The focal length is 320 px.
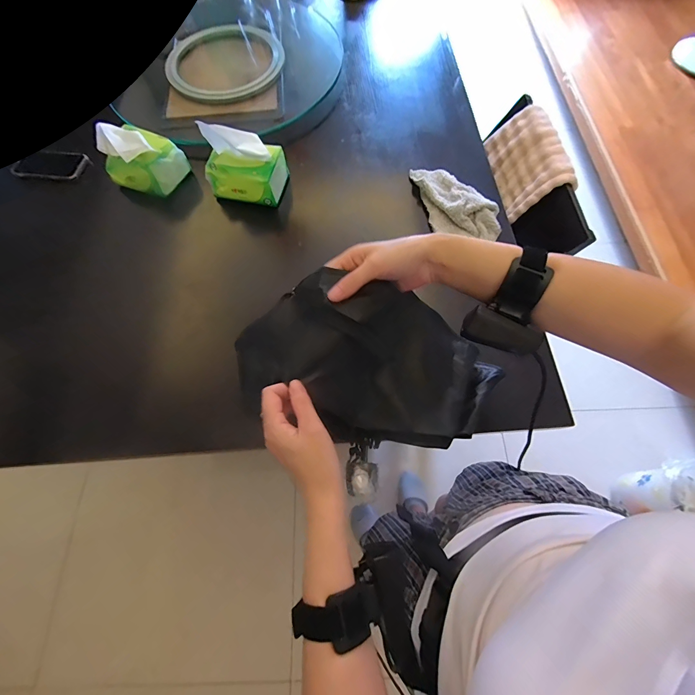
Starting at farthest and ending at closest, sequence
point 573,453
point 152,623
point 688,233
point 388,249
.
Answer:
point 688,233, point 573,453, point 152,623, point 388,249

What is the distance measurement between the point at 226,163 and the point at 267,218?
0.416ft

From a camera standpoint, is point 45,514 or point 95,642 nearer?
point 95,642

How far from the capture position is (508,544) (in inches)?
13.00

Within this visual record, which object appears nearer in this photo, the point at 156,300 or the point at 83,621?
the point at 156,300

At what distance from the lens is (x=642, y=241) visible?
1650 millimetres

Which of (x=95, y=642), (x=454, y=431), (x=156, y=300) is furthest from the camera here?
(x=95, y=642)

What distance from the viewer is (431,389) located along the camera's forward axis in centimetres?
42.4

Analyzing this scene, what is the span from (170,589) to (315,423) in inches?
62.33

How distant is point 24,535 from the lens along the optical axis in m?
1.25

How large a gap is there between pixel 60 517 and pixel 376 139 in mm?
1785

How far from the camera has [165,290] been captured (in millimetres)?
968

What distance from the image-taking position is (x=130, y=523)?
141.4 cm

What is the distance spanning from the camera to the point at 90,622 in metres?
1.12

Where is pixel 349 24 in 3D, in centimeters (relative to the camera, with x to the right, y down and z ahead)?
(0.6, -102.2, 102.2)

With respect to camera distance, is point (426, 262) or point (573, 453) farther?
point (573, 453)

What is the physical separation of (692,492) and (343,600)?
146.3 centimetres

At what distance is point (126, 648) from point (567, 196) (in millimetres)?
1902

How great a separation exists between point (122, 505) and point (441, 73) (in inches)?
77.04

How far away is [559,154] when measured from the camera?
695 mm

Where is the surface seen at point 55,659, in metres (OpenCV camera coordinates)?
(-0.908, 0.970, 1.006)

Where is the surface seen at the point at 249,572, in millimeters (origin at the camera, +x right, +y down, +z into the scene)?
(-488, 1120, 1611)

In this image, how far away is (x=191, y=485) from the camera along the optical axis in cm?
162.9
